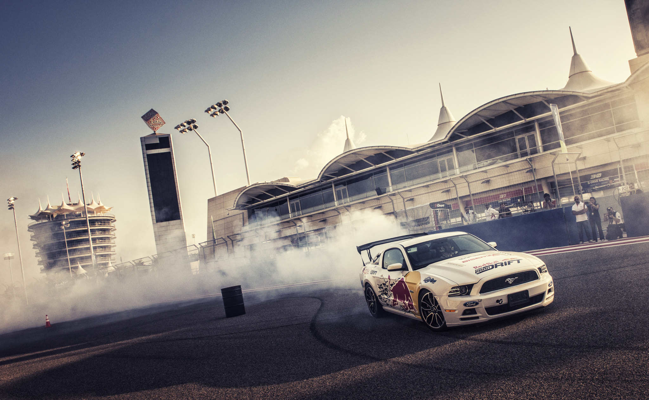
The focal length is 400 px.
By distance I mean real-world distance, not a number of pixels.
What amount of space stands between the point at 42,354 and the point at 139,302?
60.6 ft

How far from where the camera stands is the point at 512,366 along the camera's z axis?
12.7 feet

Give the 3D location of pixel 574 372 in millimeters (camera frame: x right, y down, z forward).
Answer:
(2172, 1503, 3461)

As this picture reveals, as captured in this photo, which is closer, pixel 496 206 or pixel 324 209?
pixel 496 206

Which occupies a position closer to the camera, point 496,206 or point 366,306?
point 366,306

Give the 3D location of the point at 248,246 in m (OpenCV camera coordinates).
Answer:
(-5.89, 3.60, 30.98)

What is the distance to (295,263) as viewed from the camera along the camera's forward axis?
2312cm

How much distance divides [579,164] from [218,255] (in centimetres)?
2679

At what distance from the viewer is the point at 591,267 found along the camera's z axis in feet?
27.7

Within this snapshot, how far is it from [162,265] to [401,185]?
21942 millimetres

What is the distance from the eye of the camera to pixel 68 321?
21.1 metres

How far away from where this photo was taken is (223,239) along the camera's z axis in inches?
1233

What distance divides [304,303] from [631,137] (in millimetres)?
23772

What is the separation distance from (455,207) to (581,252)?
66.1 ft

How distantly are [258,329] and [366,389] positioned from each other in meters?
4.90

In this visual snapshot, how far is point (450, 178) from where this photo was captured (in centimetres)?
3008

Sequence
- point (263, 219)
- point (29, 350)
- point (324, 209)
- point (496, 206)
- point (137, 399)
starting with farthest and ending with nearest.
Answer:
point (263, 219) → point (324, 209) → point (496, 206) → point (29, 350) → point (137, 399)

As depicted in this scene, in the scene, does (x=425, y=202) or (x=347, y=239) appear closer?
(x=347, y=239)

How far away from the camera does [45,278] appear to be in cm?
4691

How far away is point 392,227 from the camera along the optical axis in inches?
821

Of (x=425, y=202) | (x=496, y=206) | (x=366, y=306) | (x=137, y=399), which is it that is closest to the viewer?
(x=137, y=399)

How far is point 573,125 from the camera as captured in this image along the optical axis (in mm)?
27750

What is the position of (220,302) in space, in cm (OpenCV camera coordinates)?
(-431, 425, 1652)
